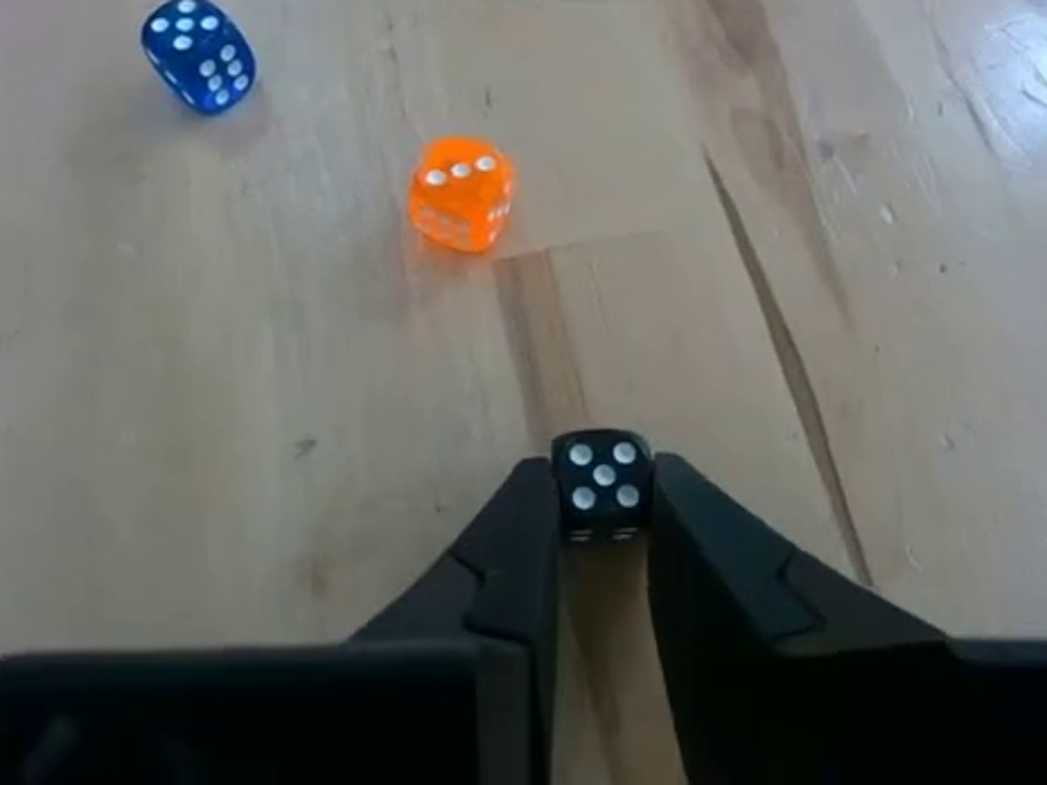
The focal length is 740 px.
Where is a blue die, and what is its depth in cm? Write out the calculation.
Position in the image: (195, 43)
Opposite edges: (164, 81), (236, 25)
Apparent span = √((236 − 164)² + (81 − 25)²) = 91 px
Physical span ≈ 1.6 cm
Distance from the camera = focal length × physical span ÷ apparent span = 740 × 1.6 ÷ 91 = 13.0 cm
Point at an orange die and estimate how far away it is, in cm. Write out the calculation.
Position in the image: (461, 197)
Opposite edges: (447, 245), (477, 141)
Apparent span = √((477 − 447)² + (245 − 141)²) = 108 px
Physical span ≈ 1.8 cm
Distance from the camera = focal length × physical span ÷ apparent span = 740 × 1.8 ÷ 108 = 12.3 cm
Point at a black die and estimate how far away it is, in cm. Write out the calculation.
Position in the image: (601, 456)
Opposite edges: (602, 429), (602, 540)
Apparent span = 540 − 429 = 111 px
Physical span ≈ 1.6 cm
Distance from the camera = focal length × physical span ÷ apparent span = 740 × 1.6 ÷ 111 = 10.7 cm
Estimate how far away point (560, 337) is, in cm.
12.2
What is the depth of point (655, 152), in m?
0.137
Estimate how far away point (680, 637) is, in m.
0.088
